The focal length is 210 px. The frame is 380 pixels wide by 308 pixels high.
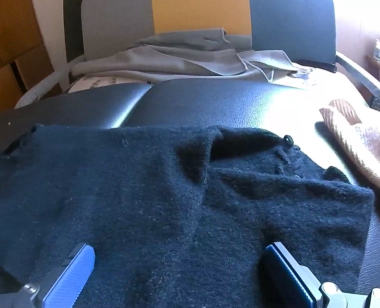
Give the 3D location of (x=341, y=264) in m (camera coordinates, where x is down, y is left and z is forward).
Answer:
(0.054, -0.082, 0.074)

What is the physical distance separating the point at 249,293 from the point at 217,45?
0.699 m

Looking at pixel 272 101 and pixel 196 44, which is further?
pixel 196 44

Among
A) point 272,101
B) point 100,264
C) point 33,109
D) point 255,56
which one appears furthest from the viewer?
point 255,56

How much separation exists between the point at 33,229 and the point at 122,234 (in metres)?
0.071

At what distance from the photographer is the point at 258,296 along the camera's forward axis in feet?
0.244

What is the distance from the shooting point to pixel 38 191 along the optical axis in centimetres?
12.9

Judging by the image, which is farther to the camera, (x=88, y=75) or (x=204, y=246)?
(x=88, y=75)

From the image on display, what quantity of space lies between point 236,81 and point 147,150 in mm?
225

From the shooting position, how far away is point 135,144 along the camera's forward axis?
0.497 ft

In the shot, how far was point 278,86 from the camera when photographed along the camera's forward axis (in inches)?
11.50

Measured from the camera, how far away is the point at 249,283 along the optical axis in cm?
8.1

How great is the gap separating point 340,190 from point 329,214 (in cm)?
2.0

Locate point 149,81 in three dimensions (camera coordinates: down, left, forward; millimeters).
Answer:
(-219, 117, 579)

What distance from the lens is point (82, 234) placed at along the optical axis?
9.9cm

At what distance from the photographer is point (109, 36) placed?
75.8 cm

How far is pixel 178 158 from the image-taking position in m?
0.135

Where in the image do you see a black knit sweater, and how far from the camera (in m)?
(172, 203), 0.109 m
